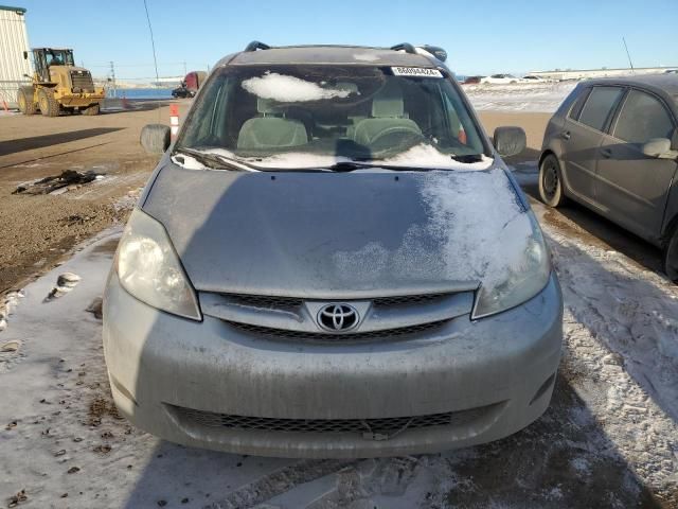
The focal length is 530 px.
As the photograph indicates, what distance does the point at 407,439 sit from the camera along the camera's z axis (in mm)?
1908

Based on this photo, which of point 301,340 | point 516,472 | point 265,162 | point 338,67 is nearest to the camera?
point 301,340

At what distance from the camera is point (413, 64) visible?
345 centimetres

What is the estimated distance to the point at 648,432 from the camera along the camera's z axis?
2475 millimetres

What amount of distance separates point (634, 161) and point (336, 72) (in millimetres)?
3132

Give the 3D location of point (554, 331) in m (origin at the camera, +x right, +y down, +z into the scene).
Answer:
(0.83, 0.29, 2.04)

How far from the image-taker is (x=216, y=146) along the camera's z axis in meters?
3.01

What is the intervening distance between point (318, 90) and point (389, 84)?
1.49 ft

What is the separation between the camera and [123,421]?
97.0 inches

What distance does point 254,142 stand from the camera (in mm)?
3062

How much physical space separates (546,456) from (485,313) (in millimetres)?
840

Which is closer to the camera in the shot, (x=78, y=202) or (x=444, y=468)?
(x=444, y=468)

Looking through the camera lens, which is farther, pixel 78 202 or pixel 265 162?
pixel 78 202

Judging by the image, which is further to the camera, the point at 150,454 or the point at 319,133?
the point at 319,133

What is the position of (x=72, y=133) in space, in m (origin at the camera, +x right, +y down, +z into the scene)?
(-8.32, -3.79, 16.64)

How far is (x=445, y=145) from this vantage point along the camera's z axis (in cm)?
307

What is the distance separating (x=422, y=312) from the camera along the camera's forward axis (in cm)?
190

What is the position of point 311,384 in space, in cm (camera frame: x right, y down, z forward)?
(-9, 43, 178)

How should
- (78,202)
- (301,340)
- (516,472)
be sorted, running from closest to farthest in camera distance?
(301,340), (516,472), (78,202)

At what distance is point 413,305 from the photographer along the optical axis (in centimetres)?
192

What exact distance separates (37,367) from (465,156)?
2.57 m

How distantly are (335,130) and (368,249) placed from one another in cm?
133

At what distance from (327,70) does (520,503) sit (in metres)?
2.56
